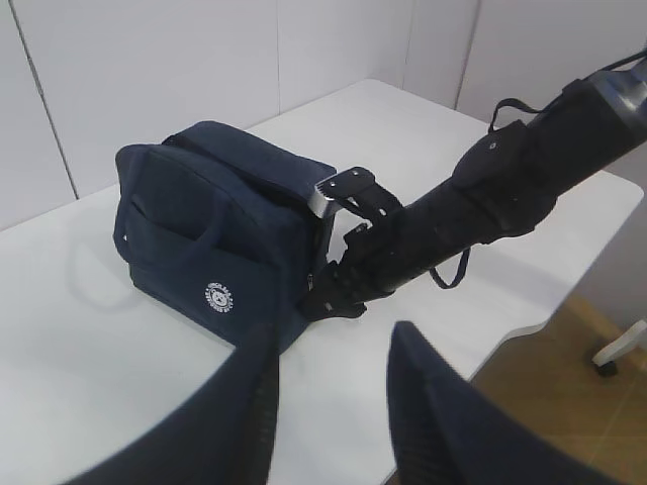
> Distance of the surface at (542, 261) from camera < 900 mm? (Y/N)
Y
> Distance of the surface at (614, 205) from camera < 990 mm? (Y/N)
Y
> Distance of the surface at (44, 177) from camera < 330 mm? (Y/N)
N
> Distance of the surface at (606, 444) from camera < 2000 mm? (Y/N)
Y
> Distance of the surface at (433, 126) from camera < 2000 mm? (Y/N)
Y
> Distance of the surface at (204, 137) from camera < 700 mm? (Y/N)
Y
